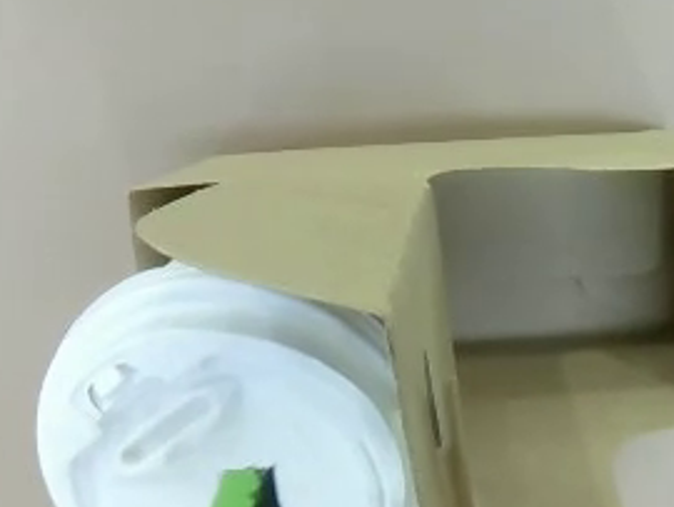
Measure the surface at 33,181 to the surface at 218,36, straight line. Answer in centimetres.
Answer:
10.0 cm
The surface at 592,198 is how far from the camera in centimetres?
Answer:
34.0 cm
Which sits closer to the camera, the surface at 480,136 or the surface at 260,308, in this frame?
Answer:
The surface at 260,308
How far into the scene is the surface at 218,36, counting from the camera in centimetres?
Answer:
34.8 cm
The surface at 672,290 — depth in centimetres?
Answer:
34.1 cm
